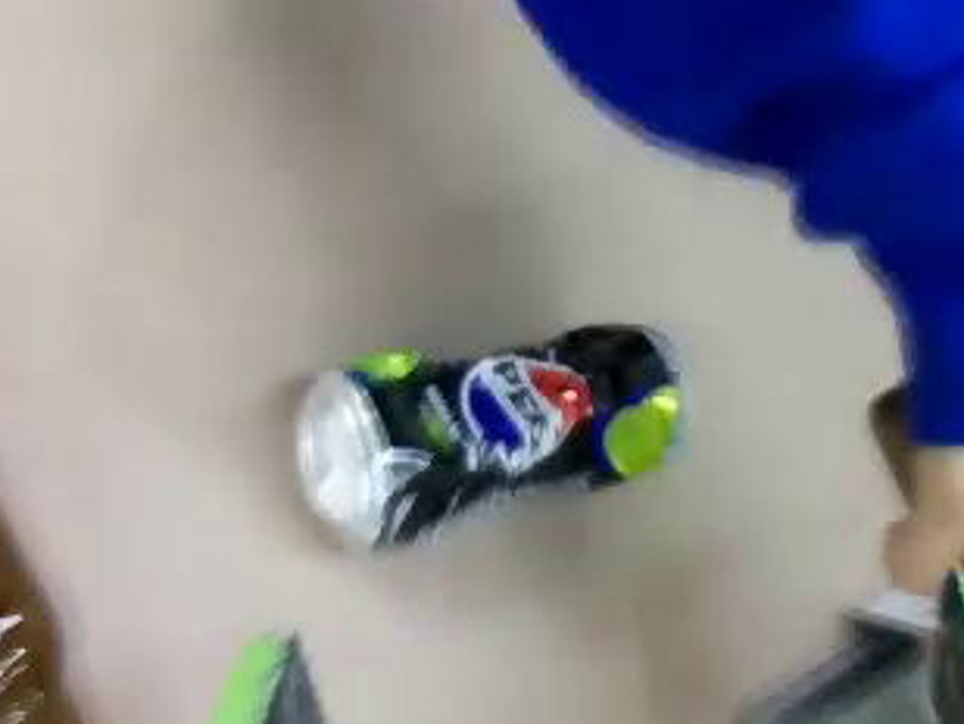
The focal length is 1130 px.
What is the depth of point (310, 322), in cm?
38.3
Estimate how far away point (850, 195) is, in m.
0.289
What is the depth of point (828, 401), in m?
0.519
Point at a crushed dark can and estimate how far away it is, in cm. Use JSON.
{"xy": [410, 438], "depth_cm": 33.8}
